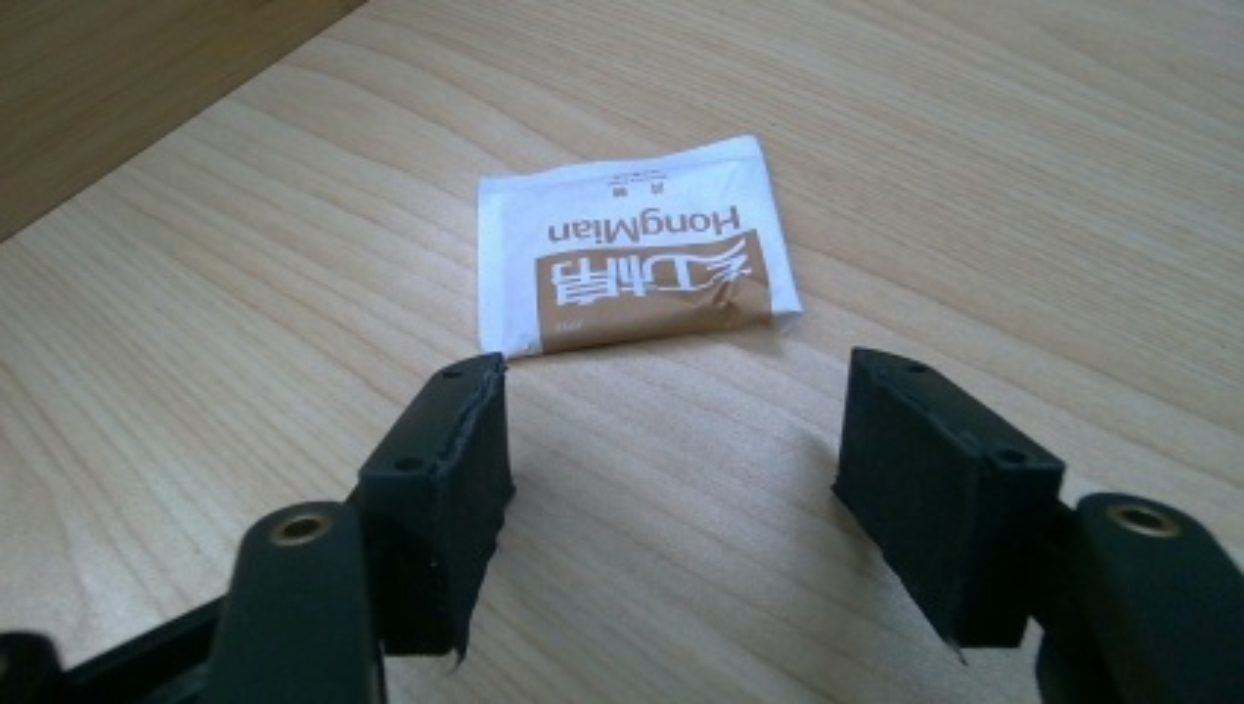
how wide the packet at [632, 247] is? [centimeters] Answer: Roughly 6.0 cm.
